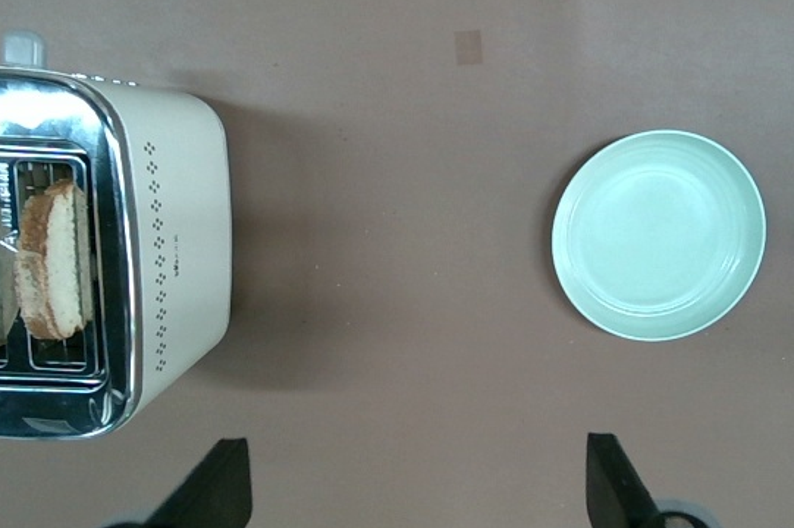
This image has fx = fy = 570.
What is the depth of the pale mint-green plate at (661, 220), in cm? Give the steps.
True size ≈ 19.9 cm
Edge pixels: (552, 235), (765, 235)
Size in the image = 765 - 552 = 213 px
Distance = focal length * true size / size in the image = 570 * 19.9 / 213 = 53.3 cm
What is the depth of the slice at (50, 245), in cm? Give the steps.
True size ≈ 9.4 cm
Edge pixels: (48, 187), (55, 340)
Size in the image = sqrt((55 - 48)^2 + (340 - 187)^2) = 153 px
Distance = focal length * true size / size in the image = 570 * 9.4 / 153 = 35.0 cm
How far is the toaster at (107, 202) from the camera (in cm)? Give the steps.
True size ≈ 24.0 cm
Edge pixels: (107, 79), (107, 431)
Size in the image = 431 - 79 = 352 px
Distance = focal length * true size / size in the image = 570 * 24.0 / 352 = 38.9 cm
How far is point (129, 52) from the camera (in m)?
0.517
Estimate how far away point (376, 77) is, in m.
0.523
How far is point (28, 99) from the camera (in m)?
0.345
